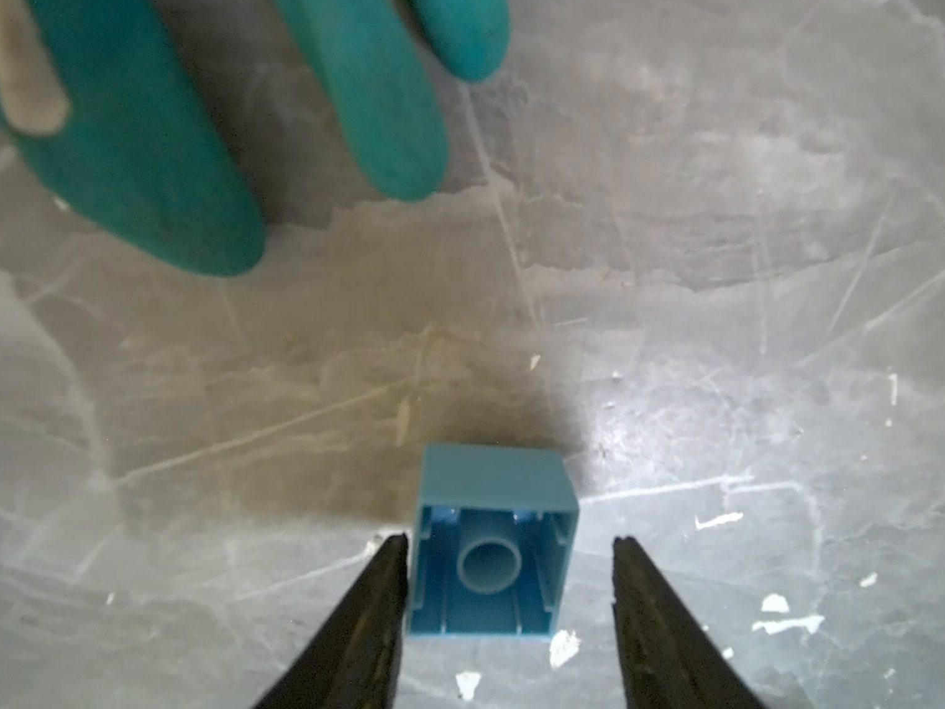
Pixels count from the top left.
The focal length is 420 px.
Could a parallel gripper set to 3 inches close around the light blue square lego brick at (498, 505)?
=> yep
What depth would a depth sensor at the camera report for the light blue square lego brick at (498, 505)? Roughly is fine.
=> about 3 inches
